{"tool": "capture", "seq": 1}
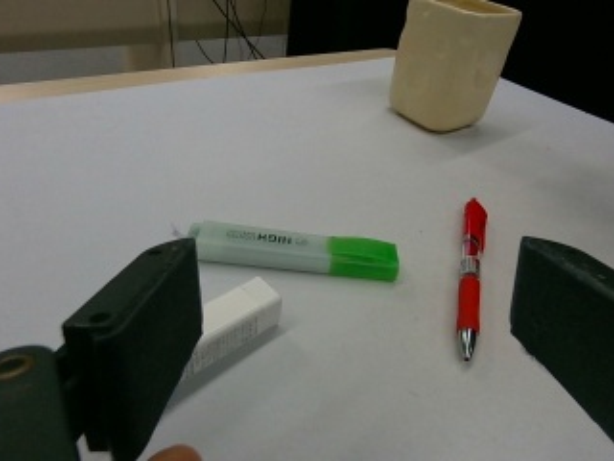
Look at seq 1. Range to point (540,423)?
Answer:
The distance from the camera to point (540,423) is 18.1 centimeters.
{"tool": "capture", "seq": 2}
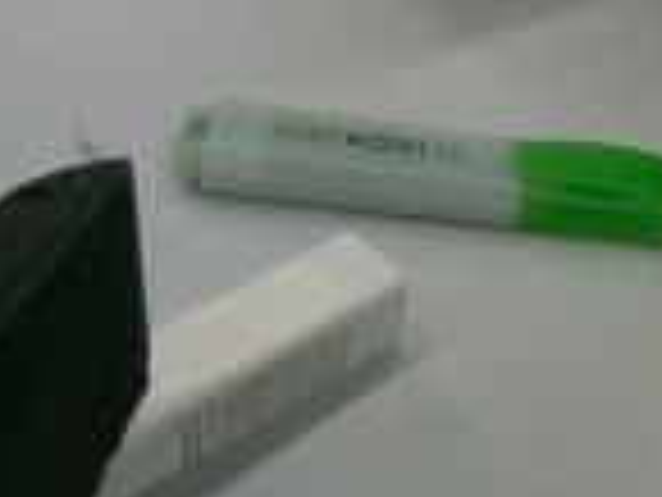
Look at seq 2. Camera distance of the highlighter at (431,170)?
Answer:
The estimated depth of the highlighter at (431,170) from the camera is 23.2 centimeters.
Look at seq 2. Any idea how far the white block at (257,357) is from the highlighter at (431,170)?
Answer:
Straight-line distance, the white block at (257,357) to the highlighter at (431,170): 7.1 centimeters.
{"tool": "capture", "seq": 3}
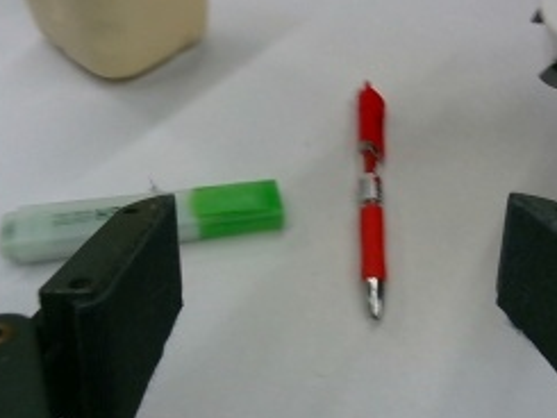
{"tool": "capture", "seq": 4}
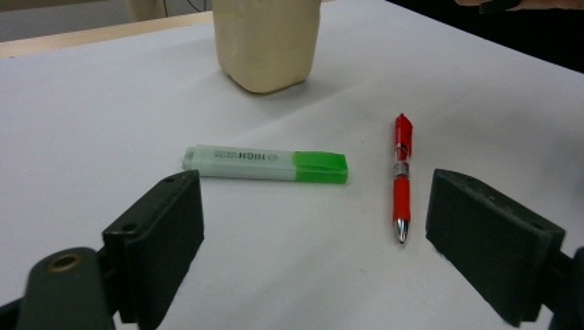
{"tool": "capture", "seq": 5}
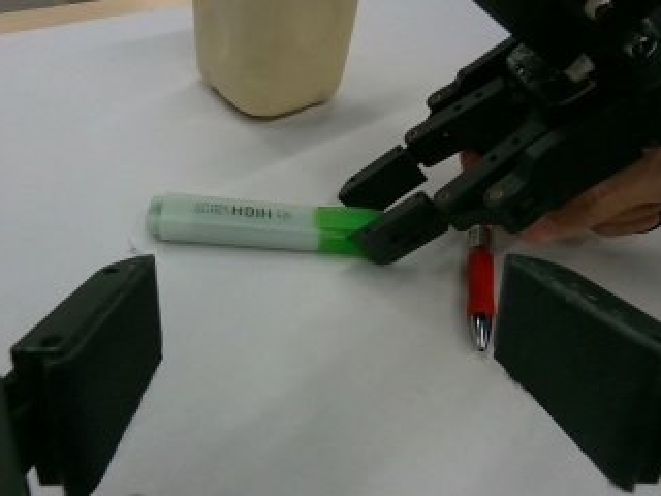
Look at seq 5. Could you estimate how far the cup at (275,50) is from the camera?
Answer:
From where the picture was taken, the cup at (275,50) is about 25.5 centimeters away.
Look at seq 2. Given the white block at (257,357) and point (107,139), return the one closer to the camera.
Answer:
Between the white block at (257,357) and point (107,139), the one more in the foreground is the white block at (257,357).
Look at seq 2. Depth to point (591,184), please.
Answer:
The depth of point (591,184) is 23.0 centimeters.
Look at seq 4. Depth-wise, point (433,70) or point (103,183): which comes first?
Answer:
Comparing point (433,70) with point (103,183), the nearer to the camera is point (103,183).
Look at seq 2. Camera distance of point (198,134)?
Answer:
In camera coordinates, point (198,134) has a depth of 23.9 centimeters.
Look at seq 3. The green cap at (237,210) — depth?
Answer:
Looking through the camera, the green cap at (237,210) is about 22.5 centimeters away.
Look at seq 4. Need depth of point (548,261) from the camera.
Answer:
The camera's distance to point (548,261) comes out to 6.4 centimeters.
